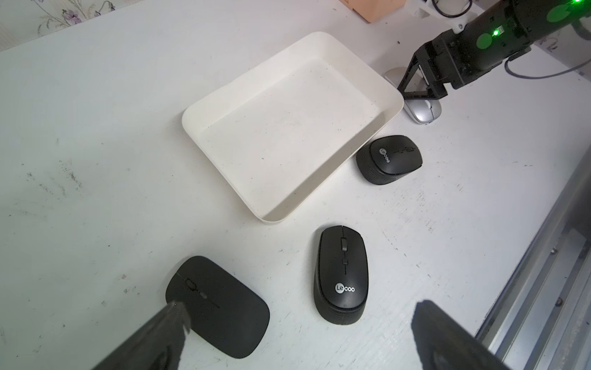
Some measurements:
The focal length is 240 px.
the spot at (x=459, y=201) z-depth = 338 millimetres
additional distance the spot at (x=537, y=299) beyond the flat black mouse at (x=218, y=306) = 47 millimetres
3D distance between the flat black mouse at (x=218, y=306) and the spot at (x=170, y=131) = 229 millimetres
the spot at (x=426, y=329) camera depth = 87 millimetres
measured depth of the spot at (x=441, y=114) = 394 millimetres
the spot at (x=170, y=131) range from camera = 342 millimetres
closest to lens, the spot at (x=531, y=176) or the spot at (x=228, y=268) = the spot at (x=228, y=268)
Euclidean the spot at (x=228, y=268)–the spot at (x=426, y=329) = 235 millimetres
